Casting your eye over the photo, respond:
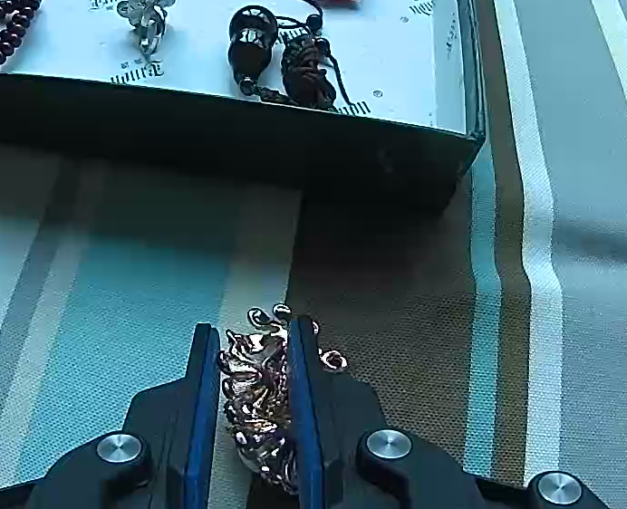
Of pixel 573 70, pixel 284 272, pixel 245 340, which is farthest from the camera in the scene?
pixel 573 70

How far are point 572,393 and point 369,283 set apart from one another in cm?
6.5

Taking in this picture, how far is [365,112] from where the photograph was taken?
0.572 ft

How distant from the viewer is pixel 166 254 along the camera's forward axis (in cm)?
14.7

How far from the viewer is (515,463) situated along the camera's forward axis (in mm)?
128

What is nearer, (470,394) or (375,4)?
(470,394)

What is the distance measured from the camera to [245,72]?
0.552 ft

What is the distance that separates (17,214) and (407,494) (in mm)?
135

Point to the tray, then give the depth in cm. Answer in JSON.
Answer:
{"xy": [102, 131], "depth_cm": 14.4}

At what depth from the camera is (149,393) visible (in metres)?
0.10

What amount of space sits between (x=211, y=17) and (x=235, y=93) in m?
0.04

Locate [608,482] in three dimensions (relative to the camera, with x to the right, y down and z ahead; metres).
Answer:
(0.080, 0.062, 0.125)

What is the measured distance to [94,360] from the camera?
13.2cm

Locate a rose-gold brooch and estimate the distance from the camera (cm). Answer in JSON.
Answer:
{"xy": [262, 397], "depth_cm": 11.9}

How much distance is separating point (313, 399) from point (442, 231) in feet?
0.26

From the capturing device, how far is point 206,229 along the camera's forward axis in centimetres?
15.2

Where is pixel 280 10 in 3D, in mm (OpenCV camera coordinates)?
(-11, -92, 195)

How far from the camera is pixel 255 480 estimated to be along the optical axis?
12.3 cm

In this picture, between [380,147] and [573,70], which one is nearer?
[380,147]
